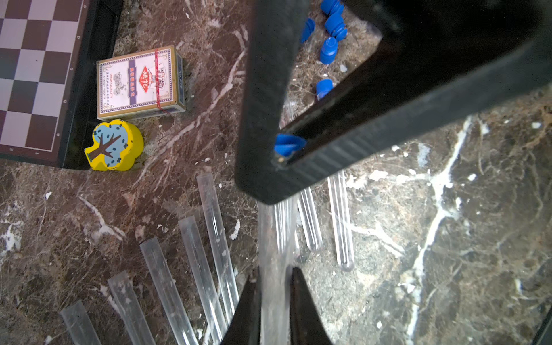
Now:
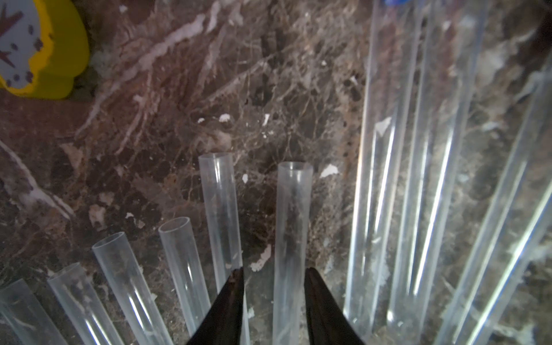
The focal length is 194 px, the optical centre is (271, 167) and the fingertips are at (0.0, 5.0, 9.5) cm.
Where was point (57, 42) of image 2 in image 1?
[133, 143]
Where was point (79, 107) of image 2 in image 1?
[135, 172]
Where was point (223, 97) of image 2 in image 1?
[206, 150]
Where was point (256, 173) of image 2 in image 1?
[225, 181]
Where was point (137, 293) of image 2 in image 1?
[163, 281]
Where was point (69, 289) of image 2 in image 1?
[117, 296]
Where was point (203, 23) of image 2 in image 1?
[194, 124]
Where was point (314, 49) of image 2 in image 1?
[239, 123]
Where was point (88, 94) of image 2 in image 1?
[141, 164]
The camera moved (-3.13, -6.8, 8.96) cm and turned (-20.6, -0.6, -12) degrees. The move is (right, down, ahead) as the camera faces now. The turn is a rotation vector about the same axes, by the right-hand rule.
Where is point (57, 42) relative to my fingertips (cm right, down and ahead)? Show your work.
In image 1: (133, 143)
Lens distortion: small
Without the rotation = (133, 143) rotated by (20.6, 0.6, 12) degrees = (133, 32)
Shift in x = 133 - 57 = 76 px
Pixels from centre = 133 - 271 = -138 px
Depth = (focal length × move right - pixels from centre × move ahead) / shift = (194 × (-3.13) - (-138) × 8.96) / 76 = (-607.22 - (-1236.48)) / 76 = 629.26 / 76 = 8.3 cm
Right of the camera ≈ -9.3 cm
Down from the camera ≈ -5.1 cm
Offset = (right, down, depth) - fingertips = (-9.3, -5.1, 8.3) - (0.0, 5.0, 9.5) = (-9.3, -10.1, -1.2) cm
Between the fingers? no
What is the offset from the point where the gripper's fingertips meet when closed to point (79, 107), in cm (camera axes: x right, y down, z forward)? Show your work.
In image 1: (135, 172)
Lens distortion: small
Without the rotation = (135, 172) rotated by (20.6, 0.6, 12) degrees = (136, 69)
Shift in x = 136 - 79 = 57 px
Pixels from centre = 136 - 271 = -135 px
Depth = (focal length × move right - pixels from centre × move ahead) / shift = (194 × (-3.13) - (-135) × 8.96) / 57 = (-607.22 - (-1209.6)) / 57 = 602.38 / 57 = 10.6 cm
Right of the camera ≈ -10.5 cm
Down from the camera ≈ -3.1 cm
Offset = (right, down, depth) - fingertips = (-10.5, -3.1, 10.6) - (0.0, 5.0, 9.5) = (-10.5, -8.1, 1.1) cm
Between the fingers? no
